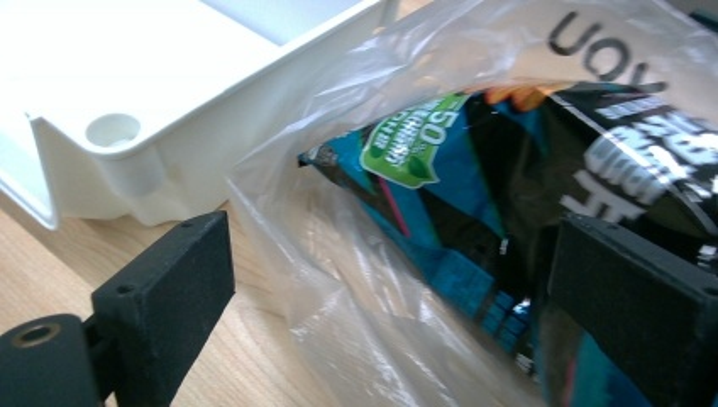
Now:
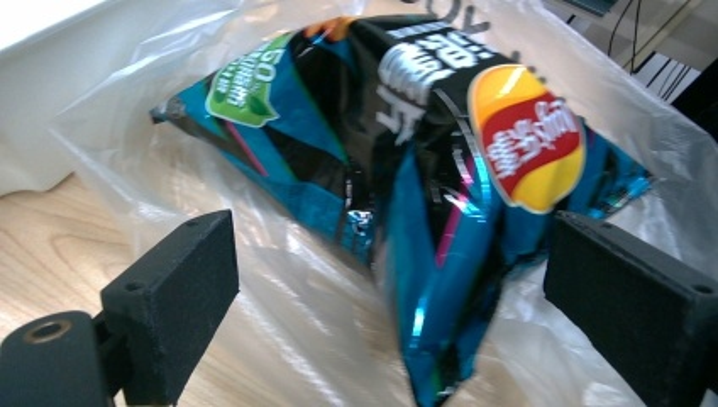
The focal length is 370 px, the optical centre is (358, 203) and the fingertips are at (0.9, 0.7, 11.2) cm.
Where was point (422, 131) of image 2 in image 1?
[641, 232]
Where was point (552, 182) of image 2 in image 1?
out of view
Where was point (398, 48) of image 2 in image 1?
[617, 133]
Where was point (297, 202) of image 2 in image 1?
[434, 267]
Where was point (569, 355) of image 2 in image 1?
out of view
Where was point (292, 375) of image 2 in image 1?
out of view
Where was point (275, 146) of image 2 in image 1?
[426, 209]
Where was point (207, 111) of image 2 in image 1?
[360, 164]
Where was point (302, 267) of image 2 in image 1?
[437, 342]
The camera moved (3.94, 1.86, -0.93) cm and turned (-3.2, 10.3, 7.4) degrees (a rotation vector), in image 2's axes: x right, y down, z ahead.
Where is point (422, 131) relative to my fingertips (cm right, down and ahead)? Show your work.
Match in image 1: (641, 232)
Lens distortion: small
With the camera's turn undone = (641, 232) rotated by (3.2, -10.3, -7.4) degrees = (547, 181)
Shift in x = 547 - 422 = 125 px
Pixels from centre = 547 - 358 = 189 px
Depth = (focal length * move right - pixels from centre * move ahead) / shift = (370 * 3.94 - 189 * (-0.93)) / 125 = (1457.8 - (-175.77)) / 125 = 1633.57 / 125 = 13.1 cm
Right of the camera = (x - centre x) * depth / focal length = (422 - 358) * 13.1 / 370 = 2.3 cm
Down from the camera = (y - centre y) * depth / focal length = (131 - 203) * 13.1 / 370 = -2.5 cm
From the fingertips = (right, down, depth) - fingertips = (2.3, -2.5, 13.1) - (0.9, 0.7, 11.2) = (1.4, -3.2, 1.9) cm
Would closing now pinch that exact spot? no
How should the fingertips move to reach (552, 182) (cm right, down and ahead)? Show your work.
Match in image 1: out of view, so can't triangulate
Depth ≈ 12.7 cm
Right of the camera = (x - centre x) * depth / focal length = (552 - 358) * 12.7 / 370 = 6.7 cm
Down from the camera = (y - centre y) * depth / focal length = (182 - 203) * 12.7 / 370 = -0.7 cm
From the fingertips = (right, down, depth) - fingertips = (6.7, -0.7, 12.7) - (0.9, 0.7, 11.2) = (5.8, -1.4, 1.5) cm
Would closing now pinch that exact spot? no
